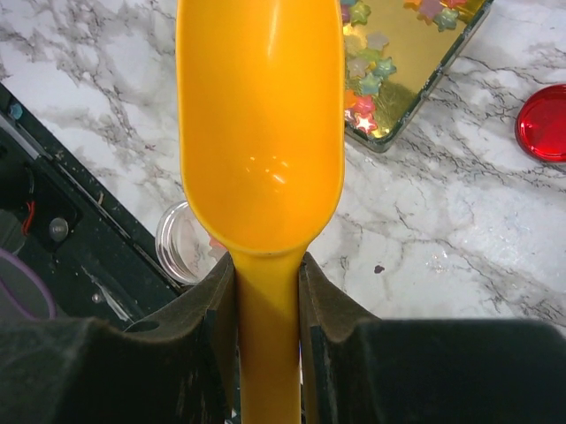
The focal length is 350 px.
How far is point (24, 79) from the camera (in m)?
0.467
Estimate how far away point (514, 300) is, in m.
0.299
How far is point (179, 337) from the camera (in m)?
0.061
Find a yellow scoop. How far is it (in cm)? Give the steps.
Location: (260, 62)
Edge pixels: (194, 211), (332, 211)
Span in the image = 332 - 194 = 138 px
Real span ≈ 5.0 cm
Depth = focal length · real span / span in the image = 350 · 5.0 / 138 = 12.7 cm
